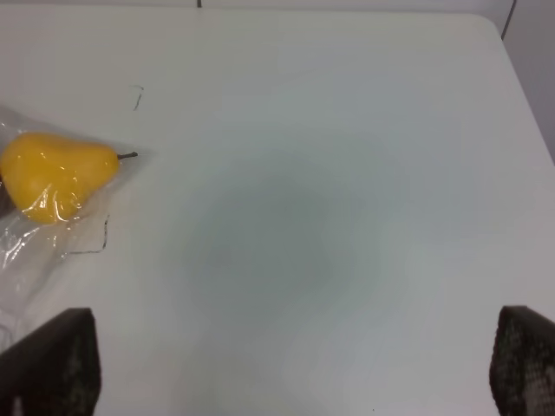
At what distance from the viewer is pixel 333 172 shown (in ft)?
1.664

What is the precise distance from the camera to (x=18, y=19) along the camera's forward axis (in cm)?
68.8

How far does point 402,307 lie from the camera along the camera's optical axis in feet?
1.357

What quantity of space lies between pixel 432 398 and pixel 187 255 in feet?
0.727

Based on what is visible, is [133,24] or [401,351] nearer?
[401,351]

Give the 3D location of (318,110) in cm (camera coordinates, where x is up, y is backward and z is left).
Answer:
(11.0, -56.8, -4.7)

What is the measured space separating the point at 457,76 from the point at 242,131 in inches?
10.21

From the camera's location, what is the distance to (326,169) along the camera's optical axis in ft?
1.676

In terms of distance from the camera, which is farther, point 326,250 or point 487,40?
point 487,40

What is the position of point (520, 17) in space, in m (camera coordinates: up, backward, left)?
(0.248, -0.677, -0.315)

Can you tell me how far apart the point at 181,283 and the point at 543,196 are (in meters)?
0.338

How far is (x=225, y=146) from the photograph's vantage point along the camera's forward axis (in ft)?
1.745

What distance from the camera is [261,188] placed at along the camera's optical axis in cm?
49.5

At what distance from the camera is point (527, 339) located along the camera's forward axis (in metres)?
0.104

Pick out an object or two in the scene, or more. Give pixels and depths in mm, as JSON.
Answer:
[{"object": "pear", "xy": [55, 172], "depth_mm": 430}, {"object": "bag", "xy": [35, 233], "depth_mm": 453}]

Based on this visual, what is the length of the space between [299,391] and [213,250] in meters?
0.141

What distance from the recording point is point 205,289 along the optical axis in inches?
16.80

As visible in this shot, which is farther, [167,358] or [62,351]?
[167,358]
